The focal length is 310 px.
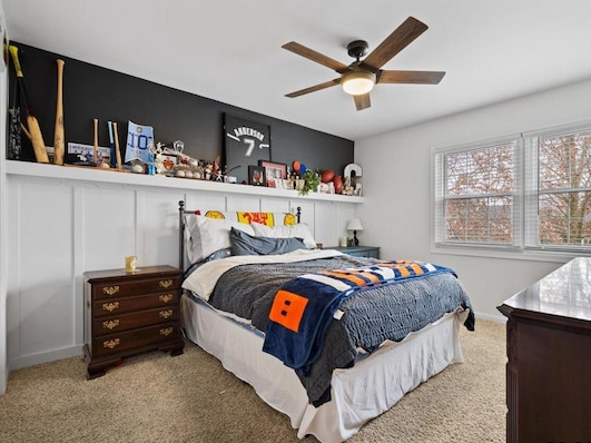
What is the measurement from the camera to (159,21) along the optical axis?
7.55 feet

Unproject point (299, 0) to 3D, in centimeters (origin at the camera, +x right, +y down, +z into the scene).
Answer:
(4, -142, 201)

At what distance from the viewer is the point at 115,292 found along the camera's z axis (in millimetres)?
2490

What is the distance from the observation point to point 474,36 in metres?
2.27

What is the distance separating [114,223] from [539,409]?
10.7ft

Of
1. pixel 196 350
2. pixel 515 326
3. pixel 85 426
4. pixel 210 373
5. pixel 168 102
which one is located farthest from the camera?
pixel 168 102

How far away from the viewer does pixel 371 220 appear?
4.91 meters

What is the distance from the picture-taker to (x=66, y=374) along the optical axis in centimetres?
244

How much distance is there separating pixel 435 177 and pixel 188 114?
319 cm

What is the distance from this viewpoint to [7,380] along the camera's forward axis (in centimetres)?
235

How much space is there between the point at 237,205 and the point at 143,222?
105 cm

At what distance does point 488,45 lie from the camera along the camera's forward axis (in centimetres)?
237

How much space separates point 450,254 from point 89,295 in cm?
391

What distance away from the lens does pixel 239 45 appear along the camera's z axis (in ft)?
8.34

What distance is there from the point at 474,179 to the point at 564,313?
3.54 m

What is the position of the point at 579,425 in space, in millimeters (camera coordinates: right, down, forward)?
(672, 483, 674)

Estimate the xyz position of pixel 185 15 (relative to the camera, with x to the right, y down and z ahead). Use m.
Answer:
(-0.76, -1.43, 2.22)

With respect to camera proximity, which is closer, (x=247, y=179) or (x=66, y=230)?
(x=66, y=230)

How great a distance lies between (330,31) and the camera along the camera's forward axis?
230 centimetres

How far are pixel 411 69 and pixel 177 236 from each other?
9.39ft

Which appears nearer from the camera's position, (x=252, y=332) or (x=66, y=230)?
(x=252, y=332)

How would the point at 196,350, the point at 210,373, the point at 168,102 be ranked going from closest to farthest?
the point at 210,373
the point at 196,350
the point at 168,102

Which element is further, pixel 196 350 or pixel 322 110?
pixel 322 110
